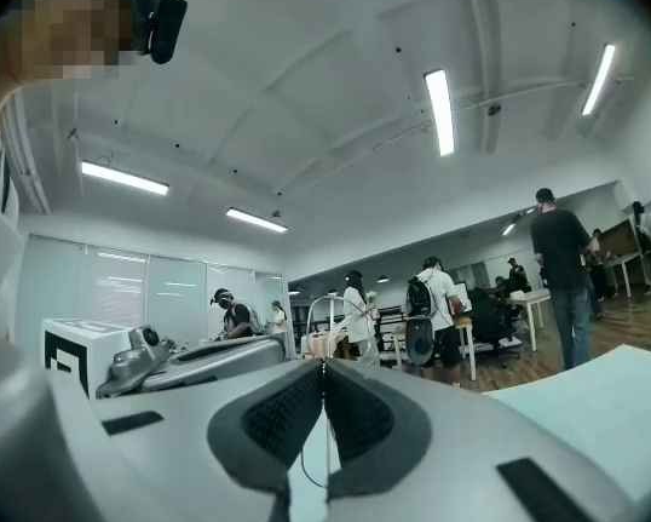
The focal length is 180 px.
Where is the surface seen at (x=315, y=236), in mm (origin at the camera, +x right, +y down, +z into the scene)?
(-251, -593, 4449)

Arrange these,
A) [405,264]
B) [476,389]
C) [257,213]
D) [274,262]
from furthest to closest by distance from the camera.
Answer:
[405,264], [274,262], [257,213], [476,389]

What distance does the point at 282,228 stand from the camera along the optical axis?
3.289 meters

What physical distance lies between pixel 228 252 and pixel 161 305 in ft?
5.473

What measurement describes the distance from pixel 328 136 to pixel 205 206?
2.709 meters

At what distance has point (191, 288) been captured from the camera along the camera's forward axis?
2825 millimetres

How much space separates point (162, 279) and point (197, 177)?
5.977 feet

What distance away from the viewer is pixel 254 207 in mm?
3708

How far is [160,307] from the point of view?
2321 mm

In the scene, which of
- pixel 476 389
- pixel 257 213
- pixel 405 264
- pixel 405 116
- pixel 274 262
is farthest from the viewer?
pixel 405 264

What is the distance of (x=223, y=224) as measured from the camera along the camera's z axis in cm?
365.3

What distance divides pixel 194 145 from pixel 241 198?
131.4 cm

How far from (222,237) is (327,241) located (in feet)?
7.621

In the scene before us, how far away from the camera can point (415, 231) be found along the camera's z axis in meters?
3.146

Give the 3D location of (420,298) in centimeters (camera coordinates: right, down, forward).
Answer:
(87.8, 33.9, 156.1)

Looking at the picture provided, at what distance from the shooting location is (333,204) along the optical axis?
4241mm

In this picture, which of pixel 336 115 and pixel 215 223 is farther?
pixel 215 223

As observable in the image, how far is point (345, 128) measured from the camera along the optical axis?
8.437 feet

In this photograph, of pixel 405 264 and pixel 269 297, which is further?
pixel 405 264

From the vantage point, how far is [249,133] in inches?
94.02

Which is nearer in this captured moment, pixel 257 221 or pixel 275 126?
pixel 275 126

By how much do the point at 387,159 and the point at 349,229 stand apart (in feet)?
5.274

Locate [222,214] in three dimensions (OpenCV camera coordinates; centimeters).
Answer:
(-223.7, -101.9, 363.1)
